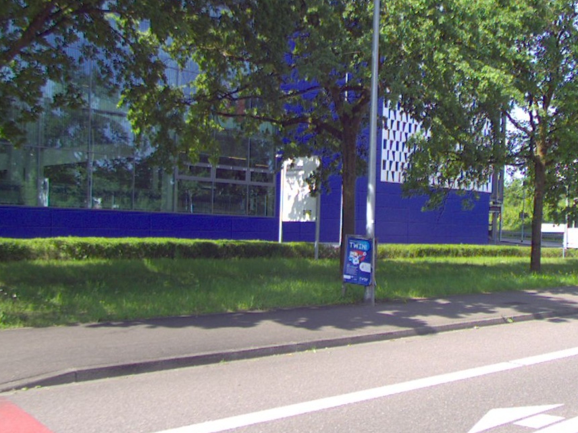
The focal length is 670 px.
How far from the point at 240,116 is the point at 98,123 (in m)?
36.5

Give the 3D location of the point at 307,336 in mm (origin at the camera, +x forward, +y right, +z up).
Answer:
(9150, 256, -1588)

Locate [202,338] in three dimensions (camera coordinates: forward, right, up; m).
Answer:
(8.69, -1.13, -1.53)

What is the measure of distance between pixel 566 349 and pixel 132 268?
482 inches

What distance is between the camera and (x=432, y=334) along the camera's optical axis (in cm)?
1029

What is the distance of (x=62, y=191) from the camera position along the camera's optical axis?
52521 mm

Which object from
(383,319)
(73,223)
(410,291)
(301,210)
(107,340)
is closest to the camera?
(107,340)

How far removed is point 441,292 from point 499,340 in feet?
17.0

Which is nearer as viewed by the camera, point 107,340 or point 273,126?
point 107,340

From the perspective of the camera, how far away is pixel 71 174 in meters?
53.6

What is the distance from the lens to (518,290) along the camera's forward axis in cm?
1633

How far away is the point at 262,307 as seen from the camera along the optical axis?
11.6 meters

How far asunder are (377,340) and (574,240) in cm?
4205

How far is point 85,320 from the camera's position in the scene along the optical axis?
31.5ft

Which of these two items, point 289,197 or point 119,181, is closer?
point 289,197

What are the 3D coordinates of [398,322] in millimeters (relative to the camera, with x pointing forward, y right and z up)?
(10761, 1763, -1637)

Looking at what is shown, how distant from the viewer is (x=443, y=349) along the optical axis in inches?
353

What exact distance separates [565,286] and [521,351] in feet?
32.4

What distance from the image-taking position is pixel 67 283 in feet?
52.6

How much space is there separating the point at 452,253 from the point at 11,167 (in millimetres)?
37859

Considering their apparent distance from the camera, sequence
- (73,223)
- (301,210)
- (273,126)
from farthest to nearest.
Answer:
(73,223) → (301,210) → (273,126)

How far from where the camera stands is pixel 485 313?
12077 mm

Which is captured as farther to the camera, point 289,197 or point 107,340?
point 289,197
